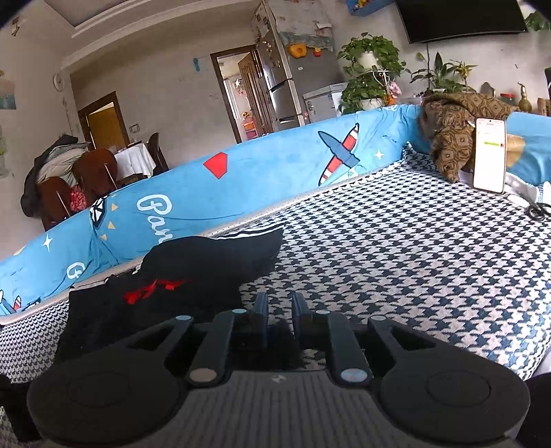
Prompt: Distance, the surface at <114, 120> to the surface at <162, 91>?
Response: Around 0.96m.

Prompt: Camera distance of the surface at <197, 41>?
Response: Around 3.24m.

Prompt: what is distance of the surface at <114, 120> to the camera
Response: Around 3.36m.

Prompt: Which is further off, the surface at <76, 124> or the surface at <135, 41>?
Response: The surface at <135, 41>.

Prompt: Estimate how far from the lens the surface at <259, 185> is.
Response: Around 0.60m.

